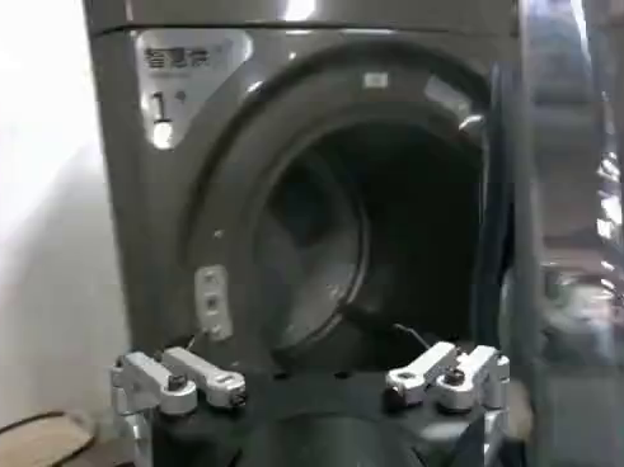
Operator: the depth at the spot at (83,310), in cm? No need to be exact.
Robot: 120cm
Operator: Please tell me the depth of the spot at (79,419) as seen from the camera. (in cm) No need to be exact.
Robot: 101cm
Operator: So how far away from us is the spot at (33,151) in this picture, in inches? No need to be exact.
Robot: 45in
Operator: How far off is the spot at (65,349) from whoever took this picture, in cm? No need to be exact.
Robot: 118cm
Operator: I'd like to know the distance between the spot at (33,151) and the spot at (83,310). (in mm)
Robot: 478mm
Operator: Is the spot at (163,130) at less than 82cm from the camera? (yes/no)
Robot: yes
